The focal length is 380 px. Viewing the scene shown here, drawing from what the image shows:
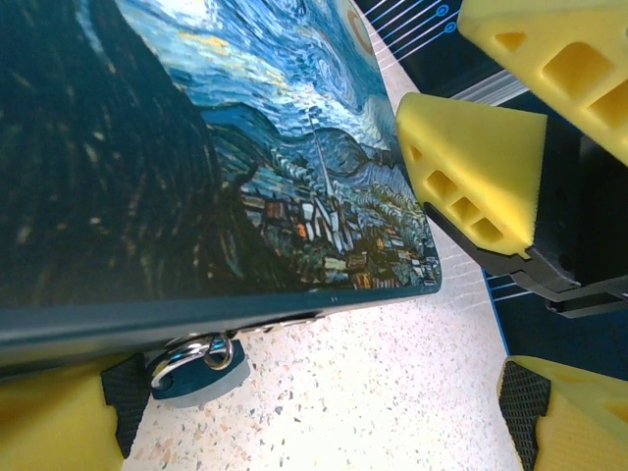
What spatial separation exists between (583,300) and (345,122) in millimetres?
108

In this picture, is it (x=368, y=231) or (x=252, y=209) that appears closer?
(x=252, y=209)

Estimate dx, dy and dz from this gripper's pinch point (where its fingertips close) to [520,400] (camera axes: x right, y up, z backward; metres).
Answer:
(0.044, -0.002, 0.010)

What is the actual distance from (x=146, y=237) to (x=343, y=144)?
68mm

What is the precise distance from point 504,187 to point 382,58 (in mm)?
456

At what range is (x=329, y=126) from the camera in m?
0.098

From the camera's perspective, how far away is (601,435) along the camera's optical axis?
0.061 m

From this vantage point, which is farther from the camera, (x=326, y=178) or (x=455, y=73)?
(x=455, y=73)

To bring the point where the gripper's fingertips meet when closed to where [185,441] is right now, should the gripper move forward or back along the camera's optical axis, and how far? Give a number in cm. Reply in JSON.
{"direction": "forward", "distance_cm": 2.6}

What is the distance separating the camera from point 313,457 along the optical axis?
0.161 m

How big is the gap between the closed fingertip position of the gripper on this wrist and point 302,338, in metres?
0.091

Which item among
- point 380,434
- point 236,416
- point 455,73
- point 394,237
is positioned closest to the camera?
point 394,237

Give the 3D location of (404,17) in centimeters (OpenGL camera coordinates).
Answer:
(13.4, 32.2, -56.1)

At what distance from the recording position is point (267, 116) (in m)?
0.075

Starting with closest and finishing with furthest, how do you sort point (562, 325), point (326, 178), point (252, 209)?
1. point (252, 209)
2. point (326, 178)
3. point (562, 325)

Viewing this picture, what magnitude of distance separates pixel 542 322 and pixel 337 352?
0.510 m

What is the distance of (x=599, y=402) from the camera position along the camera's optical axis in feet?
0.218

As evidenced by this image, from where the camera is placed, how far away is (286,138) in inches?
3.09

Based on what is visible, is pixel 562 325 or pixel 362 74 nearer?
pixel 362 74

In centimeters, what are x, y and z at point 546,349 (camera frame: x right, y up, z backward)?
(34.7, -17.1, -56.5)

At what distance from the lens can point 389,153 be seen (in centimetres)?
13.2

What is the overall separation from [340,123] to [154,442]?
107 mm

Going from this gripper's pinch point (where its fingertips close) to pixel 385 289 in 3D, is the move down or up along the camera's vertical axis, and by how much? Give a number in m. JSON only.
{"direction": "up", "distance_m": 0.021}

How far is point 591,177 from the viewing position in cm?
13.8

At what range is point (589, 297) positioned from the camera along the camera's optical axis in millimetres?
134

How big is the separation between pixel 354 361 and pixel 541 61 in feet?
0.562

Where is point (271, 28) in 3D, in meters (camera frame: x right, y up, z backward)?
(-0.010, 0.049, -0.090)
